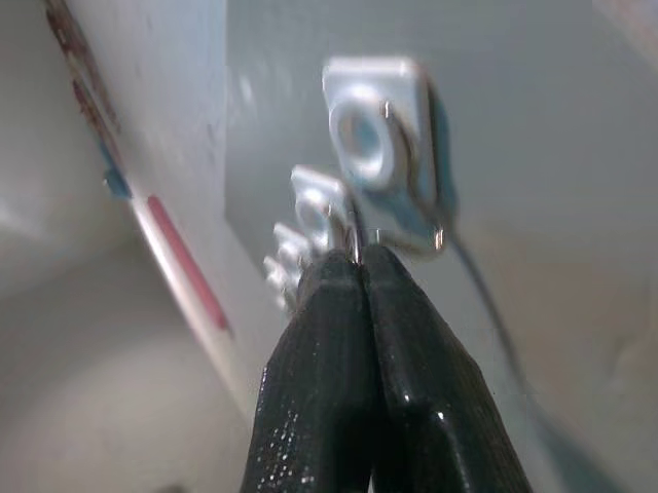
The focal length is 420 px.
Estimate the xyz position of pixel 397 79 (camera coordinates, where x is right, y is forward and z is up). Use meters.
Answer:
(0.019, 0.115, 0.045)

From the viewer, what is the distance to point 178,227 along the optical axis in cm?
72.9

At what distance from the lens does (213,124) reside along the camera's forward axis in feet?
0.993

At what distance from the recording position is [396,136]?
120 millimetres

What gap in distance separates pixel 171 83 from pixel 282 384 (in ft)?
1.145

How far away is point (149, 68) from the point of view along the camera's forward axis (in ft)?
1.260

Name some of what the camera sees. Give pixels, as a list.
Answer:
- key ring [357, 245]

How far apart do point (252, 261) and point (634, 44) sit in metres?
0.330

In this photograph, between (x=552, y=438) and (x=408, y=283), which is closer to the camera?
(x=408, y=283)

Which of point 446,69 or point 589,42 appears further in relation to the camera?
point 446,69

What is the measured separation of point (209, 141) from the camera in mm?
328

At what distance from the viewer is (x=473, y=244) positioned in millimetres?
125

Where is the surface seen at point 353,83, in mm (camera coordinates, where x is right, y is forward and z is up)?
(8, 130, 49)

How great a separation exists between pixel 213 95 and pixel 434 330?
0.254 m

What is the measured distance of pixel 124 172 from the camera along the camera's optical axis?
91.2 centimetres

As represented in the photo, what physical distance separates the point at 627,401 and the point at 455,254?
0.190 ft

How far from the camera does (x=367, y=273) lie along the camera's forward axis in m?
0.083

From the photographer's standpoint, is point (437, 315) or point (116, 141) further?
point (116, 141)
